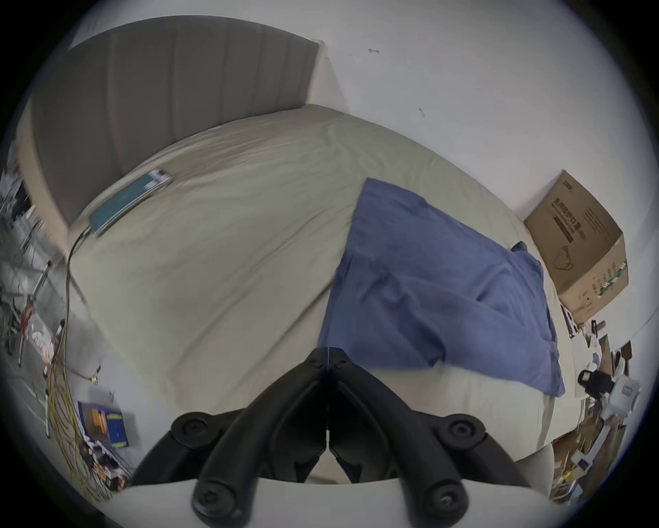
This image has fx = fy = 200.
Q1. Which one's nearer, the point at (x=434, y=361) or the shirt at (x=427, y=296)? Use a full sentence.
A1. The nearer to the camera, of the point at (x=434, y=361) and the shirt at (x=427, y=296), is the point at (x=434, y=361).

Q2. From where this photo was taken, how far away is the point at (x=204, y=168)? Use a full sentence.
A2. In this image, the depth of the point at (x=204, y=168) is roughly 27.2cm.

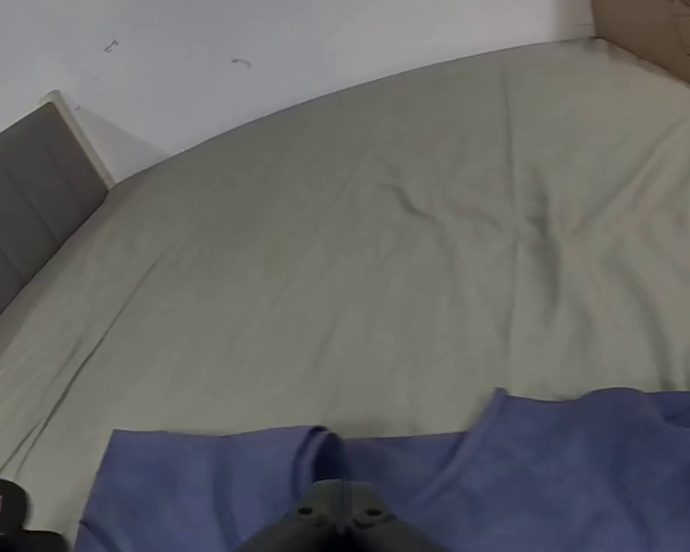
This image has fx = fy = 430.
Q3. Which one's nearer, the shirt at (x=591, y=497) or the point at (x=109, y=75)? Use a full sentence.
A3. The nearer to the camera, of the shirt at (x=591, y=497) and the point at (x=109, y=75), is the shirt at (x=591, y=497).

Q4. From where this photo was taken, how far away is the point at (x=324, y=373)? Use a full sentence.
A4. In this image, the depth of the point at (x=324, y=373) is roughly 32.3cm.

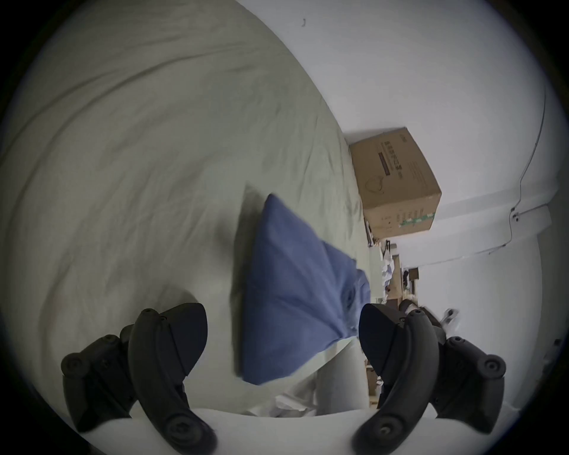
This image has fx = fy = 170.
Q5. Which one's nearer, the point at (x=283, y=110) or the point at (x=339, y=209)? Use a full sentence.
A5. The nearer to the camera, of the point at (x=283, y=110) and the point at (x=339, y=209), is the point at (x=283, y=110).

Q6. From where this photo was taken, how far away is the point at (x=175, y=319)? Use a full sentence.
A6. In this image, the depth of the point at (x=175, y=319) is roughly 5.9cm.

